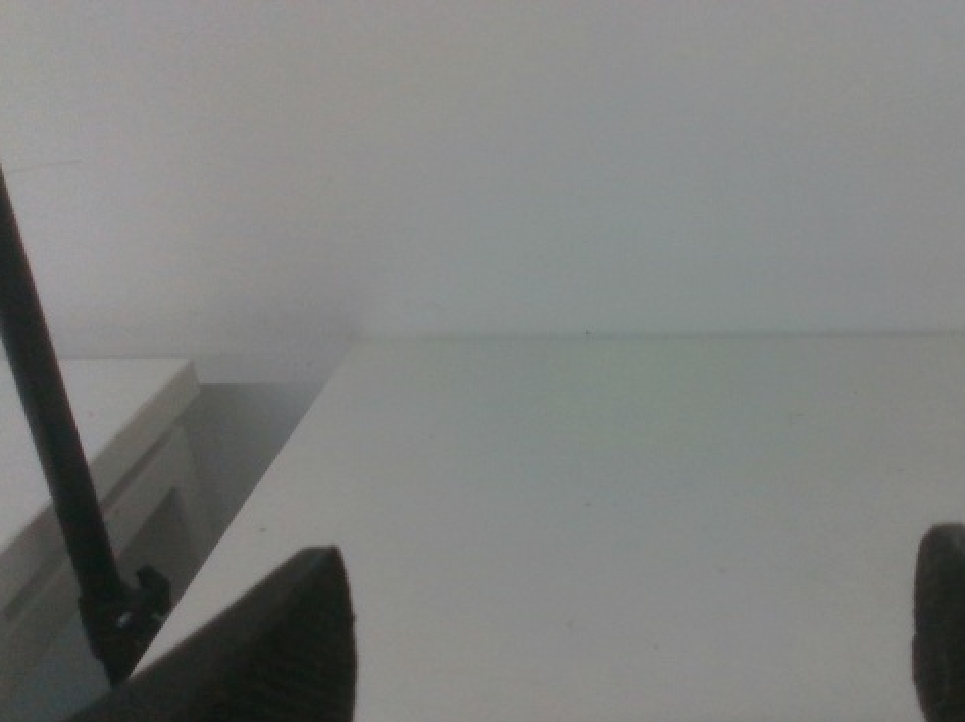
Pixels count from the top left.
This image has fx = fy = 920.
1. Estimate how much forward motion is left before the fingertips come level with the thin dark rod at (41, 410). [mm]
314
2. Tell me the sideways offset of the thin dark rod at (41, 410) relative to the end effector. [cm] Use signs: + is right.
-28.0
